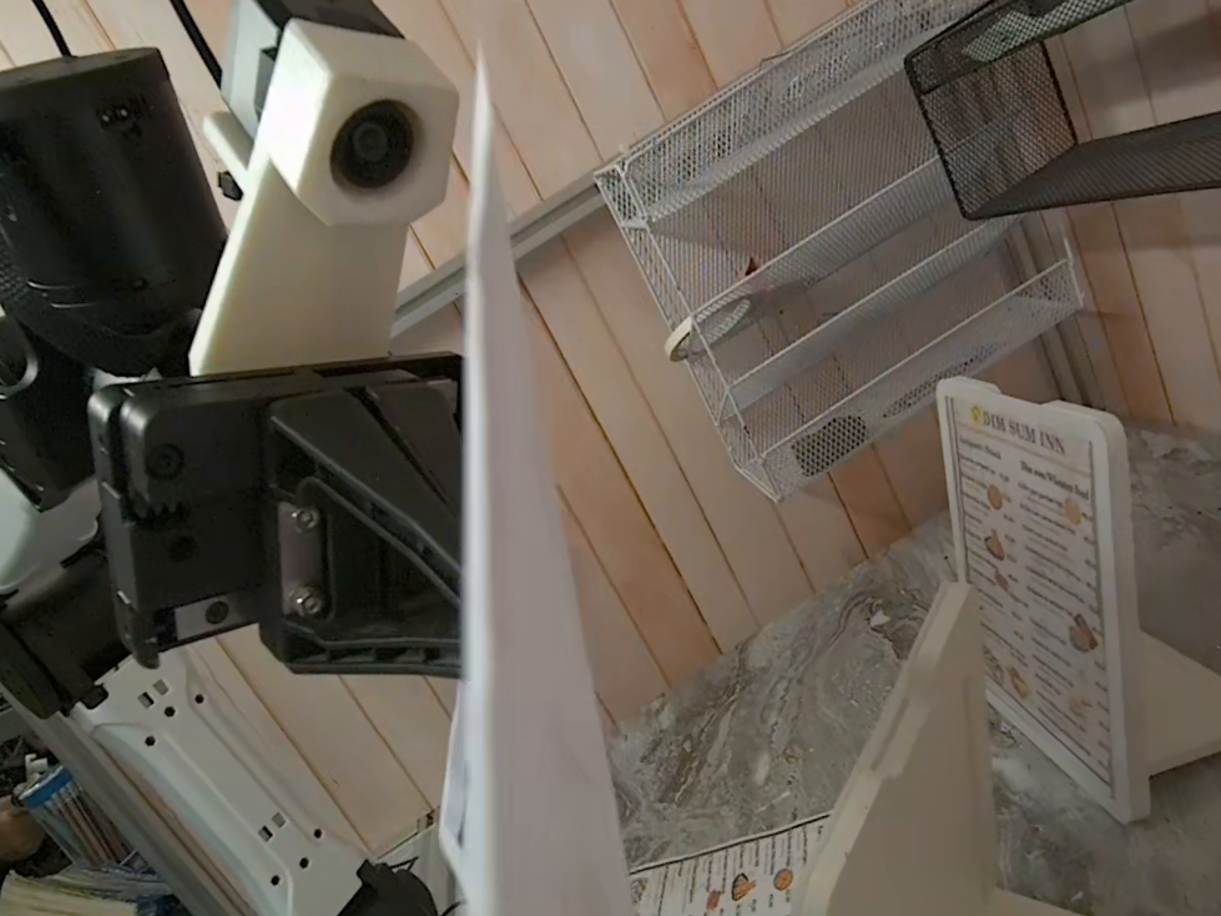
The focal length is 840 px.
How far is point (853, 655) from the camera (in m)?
0.730
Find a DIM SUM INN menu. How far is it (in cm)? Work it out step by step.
Location: (1033, 461)
Opposite edges: (1030, 403), (1061, 767)
Size in the image = √((1061 - 1030)² + (767 - 403)²) = 365 px
Physical size ≈ 21.6 cm
Distance from the camera = focal length · physical size / size in the image = 840 · 21.6 / 365 = 49.7 cm
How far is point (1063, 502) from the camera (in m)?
0.453
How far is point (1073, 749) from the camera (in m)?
0.502
